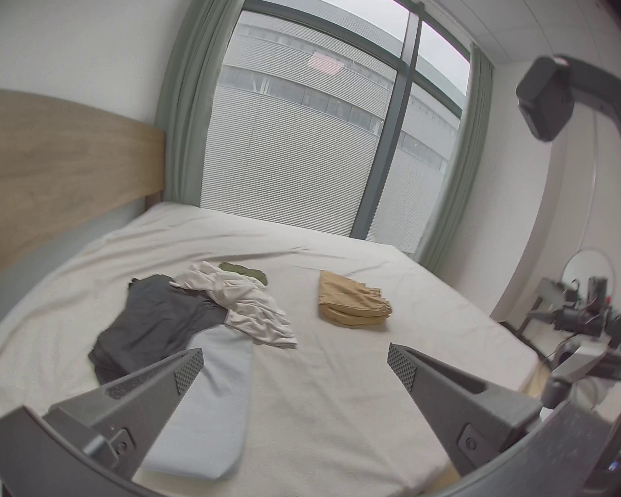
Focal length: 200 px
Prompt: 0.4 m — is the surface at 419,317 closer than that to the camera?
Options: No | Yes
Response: No

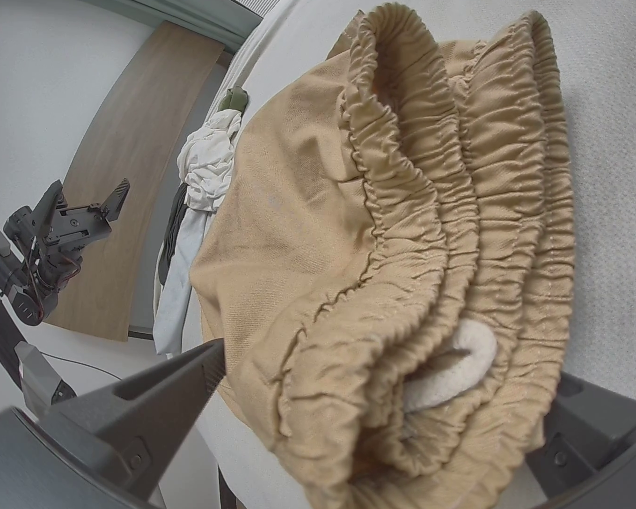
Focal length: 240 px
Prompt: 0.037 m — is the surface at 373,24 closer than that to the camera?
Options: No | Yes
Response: No

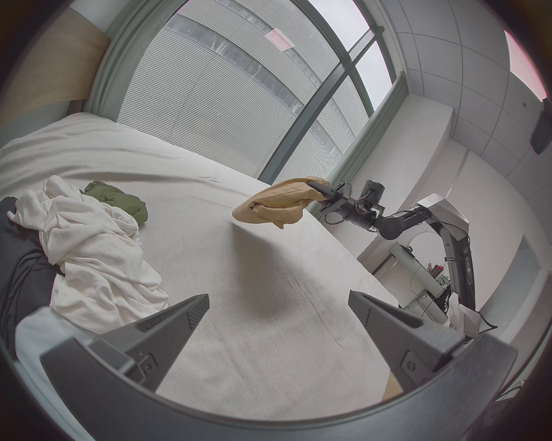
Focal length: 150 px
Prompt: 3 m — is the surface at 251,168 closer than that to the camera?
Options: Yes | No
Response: Yes

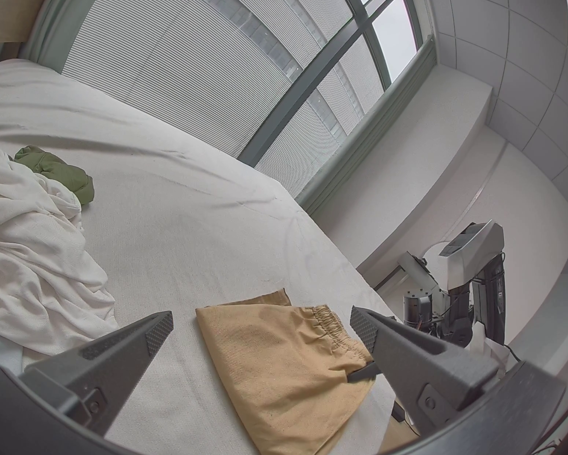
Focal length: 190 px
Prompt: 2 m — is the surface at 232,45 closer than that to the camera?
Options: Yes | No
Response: Yes

